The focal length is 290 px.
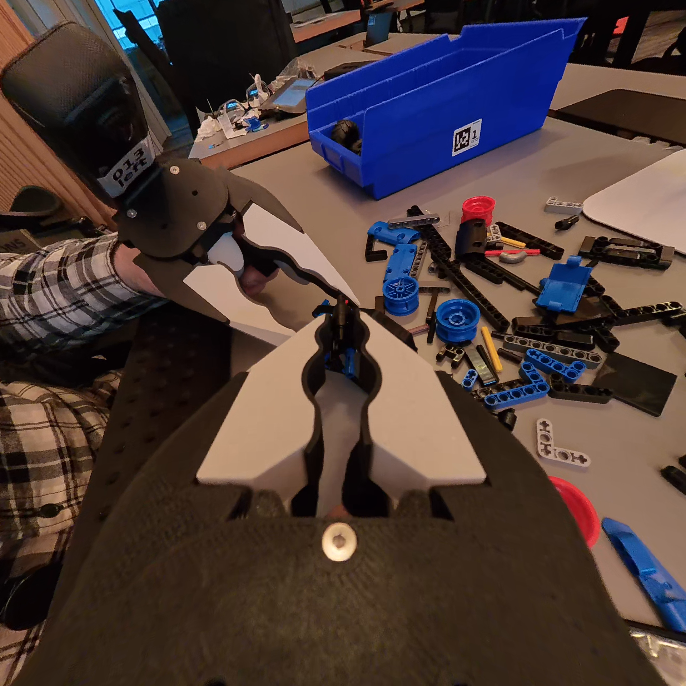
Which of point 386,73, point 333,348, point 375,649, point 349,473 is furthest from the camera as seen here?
point 386,73

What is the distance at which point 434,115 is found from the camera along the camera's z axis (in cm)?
33.2

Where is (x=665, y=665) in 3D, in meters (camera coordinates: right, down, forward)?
(0.118, 0.118, 0.105)

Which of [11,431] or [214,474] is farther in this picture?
[11,431]

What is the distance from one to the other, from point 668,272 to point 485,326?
143 millimetres

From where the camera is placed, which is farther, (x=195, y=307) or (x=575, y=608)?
(x=195, y=307)

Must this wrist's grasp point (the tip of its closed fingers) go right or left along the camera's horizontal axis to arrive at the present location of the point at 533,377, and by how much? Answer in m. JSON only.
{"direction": "right", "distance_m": 0.124}

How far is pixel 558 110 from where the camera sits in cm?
42.9

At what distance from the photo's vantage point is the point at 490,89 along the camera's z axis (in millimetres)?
336

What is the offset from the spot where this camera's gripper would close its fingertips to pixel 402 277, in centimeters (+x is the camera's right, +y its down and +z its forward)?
(5.2, -4.3, 10.1)

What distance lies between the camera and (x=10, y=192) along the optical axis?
18.74 inches

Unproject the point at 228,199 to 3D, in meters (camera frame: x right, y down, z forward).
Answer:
(-0.077, -0.097, 0.194)

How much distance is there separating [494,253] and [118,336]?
0.561m

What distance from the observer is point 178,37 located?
82.5 cm

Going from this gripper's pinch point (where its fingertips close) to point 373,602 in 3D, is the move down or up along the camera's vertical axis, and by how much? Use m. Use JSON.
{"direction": "down", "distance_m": 0.053}

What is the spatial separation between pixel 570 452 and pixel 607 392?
0.047m

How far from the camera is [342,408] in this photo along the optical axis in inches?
8.27

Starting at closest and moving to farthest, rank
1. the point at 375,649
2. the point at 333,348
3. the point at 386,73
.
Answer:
the point at 375,649
the point at 333,348
the point at 386,73

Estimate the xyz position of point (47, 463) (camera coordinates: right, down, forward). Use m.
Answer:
(-0.223, 0.091, 0.217)

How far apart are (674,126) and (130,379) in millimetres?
641

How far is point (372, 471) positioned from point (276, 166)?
0.626 meters

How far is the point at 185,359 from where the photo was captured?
0.252m

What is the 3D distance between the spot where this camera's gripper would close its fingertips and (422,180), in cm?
33.5

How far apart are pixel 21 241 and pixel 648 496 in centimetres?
79.1

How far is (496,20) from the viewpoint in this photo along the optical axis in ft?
6.116

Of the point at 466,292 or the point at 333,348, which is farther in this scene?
the point at 466,292

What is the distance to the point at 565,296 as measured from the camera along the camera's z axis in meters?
0.213
